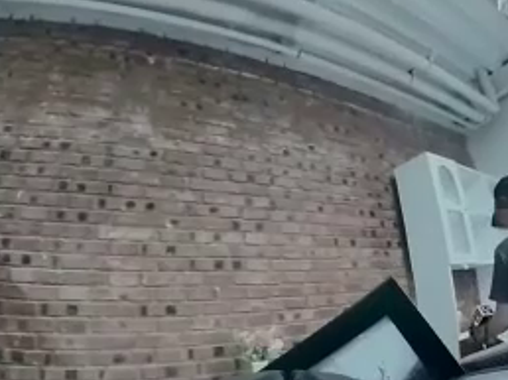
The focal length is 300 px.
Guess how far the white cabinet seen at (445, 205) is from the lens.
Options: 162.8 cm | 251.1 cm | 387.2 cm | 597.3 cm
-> 162.8 cm
